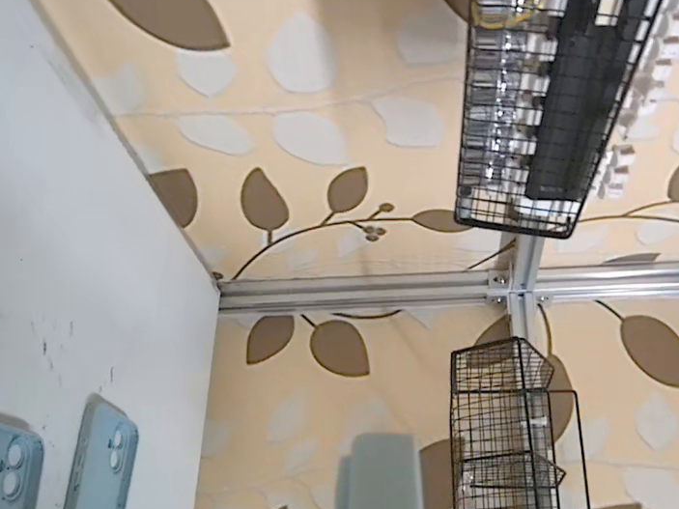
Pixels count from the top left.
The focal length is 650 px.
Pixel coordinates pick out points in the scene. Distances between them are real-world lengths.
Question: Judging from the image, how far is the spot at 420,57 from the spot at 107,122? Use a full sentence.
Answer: The spot at 420,57 and the spot at 107,122 sit about 11.7 inches from each other.

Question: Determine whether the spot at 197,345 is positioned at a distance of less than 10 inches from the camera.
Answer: nope

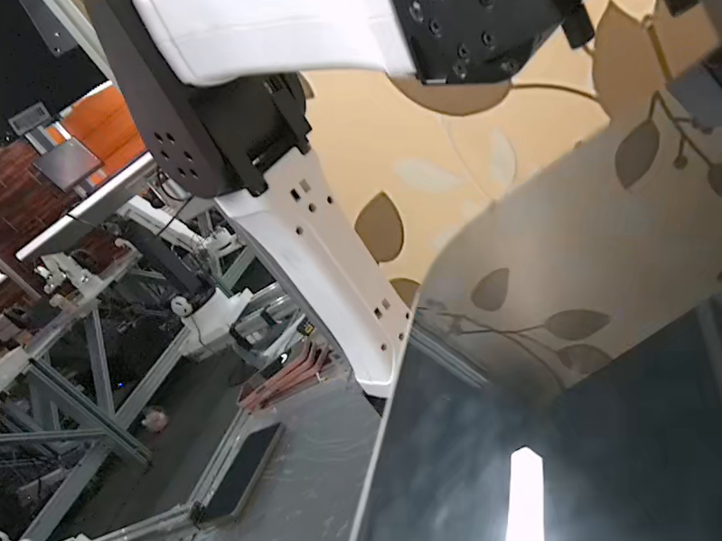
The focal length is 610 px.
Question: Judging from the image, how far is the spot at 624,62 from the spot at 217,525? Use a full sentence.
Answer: The spot at 624,62 and the spot at 217,525 sit about 29.4 inches from each other.

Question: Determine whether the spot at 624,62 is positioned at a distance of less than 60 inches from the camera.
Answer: yep

